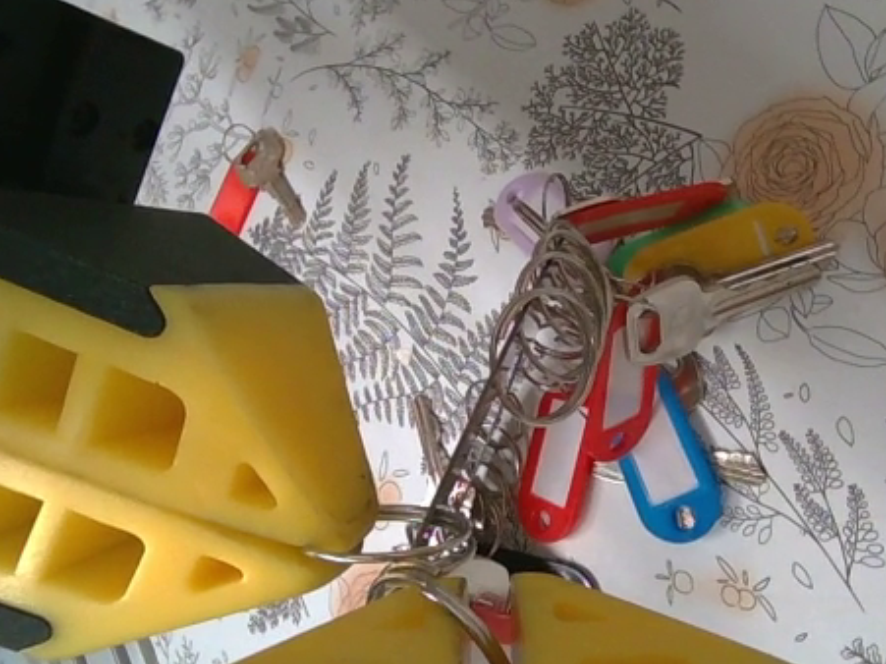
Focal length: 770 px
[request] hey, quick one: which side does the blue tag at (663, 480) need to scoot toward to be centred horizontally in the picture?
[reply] Left.
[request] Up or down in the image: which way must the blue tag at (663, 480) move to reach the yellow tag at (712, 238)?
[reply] Up.
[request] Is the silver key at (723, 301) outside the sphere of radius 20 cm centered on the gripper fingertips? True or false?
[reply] False.
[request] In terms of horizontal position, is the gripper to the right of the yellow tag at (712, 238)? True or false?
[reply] False.
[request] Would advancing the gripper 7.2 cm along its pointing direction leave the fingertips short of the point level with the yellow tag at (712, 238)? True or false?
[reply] True.
